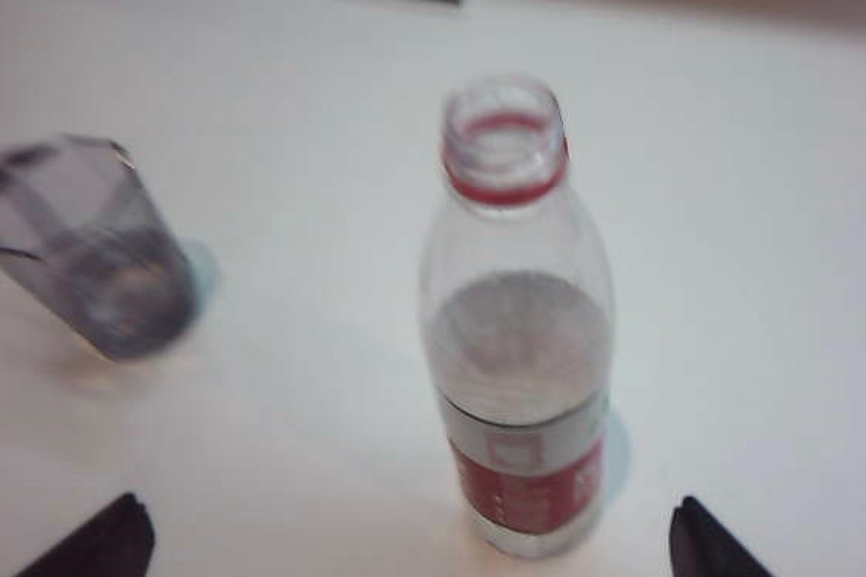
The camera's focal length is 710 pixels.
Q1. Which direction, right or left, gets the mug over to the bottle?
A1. right

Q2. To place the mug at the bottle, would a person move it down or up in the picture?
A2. down

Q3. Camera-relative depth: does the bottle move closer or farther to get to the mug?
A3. farther

